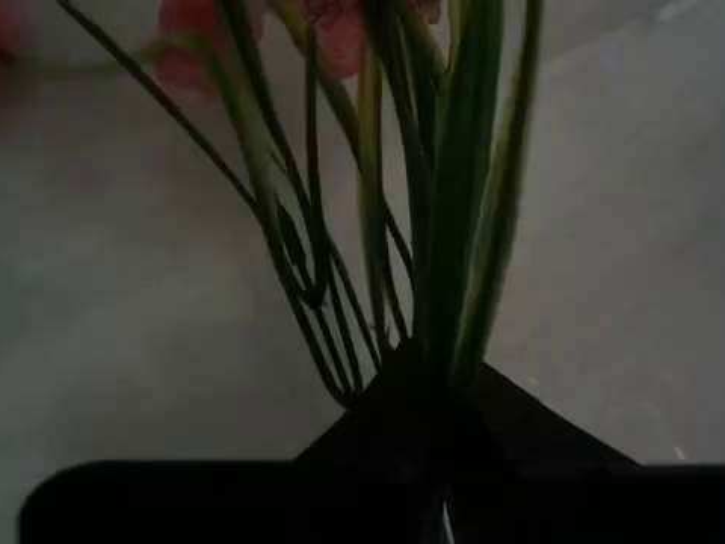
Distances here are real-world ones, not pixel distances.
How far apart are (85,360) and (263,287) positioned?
51 mm

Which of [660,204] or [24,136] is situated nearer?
[24,136]

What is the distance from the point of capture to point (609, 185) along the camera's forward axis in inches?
7.63

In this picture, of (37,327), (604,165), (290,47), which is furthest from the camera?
(604,165)

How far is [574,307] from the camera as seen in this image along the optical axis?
0.18m

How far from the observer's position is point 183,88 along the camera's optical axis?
0.15 meters

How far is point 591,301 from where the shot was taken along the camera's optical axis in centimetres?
18.2

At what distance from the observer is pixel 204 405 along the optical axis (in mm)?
141

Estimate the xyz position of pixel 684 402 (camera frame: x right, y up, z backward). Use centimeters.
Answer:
(12.7, -5.1, -18.6)

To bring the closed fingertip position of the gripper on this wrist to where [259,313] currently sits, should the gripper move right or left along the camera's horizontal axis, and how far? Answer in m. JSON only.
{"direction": "left", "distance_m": 0.047}

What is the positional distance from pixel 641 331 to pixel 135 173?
187 millimetres

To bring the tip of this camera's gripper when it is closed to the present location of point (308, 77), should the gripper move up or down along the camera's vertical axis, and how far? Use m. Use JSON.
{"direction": "up", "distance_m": 0.083}

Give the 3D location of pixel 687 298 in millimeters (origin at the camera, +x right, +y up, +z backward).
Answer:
(134, -11, -195)

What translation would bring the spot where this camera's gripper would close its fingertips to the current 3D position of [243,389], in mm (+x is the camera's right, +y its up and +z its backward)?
(-50, -15, -37)

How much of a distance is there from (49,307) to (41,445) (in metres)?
0.04

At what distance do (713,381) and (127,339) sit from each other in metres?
0.22

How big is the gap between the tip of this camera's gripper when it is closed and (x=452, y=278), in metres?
0.02

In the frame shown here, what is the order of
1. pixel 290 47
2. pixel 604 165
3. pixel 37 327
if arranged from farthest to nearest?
1. pixel 604 165
2. pixel 290 47
3. pixel 37 327

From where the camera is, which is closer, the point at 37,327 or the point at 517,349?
the point at 37,327

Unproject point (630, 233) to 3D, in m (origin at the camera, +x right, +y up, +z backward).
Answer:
(0.108, 0.016, -0.192)

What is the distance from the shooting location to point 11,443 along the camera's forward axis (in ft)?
0.42

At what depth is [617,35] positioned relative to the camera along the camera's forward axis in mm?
209

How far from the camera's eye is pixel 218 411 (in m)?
0.14

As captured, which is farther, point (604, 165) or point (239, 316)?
point (604, 165)

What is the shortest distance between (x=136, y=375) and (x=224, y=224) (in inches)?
1.96

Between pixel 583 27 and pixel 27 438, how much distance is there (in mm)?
245

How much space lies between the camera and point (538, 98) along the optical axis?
0.19m
